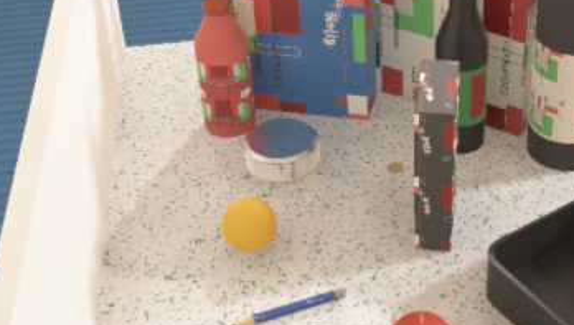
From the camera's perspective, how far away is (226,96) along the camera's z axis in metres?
1.21

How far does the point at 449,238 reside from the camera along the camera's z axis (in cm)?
104.8

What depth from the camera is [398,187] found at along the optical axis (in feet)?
3.77

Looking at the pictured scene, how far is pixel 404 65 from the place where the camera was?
4.098 feet

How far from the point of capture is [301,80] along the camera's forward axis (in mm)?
1241

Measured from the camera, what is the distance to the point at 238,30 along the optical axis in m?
1.18

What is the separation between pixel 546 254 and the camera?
1039mm

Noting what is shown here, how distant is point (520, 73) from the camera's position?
1149 mm

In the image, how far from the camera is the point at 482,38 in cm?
110.4
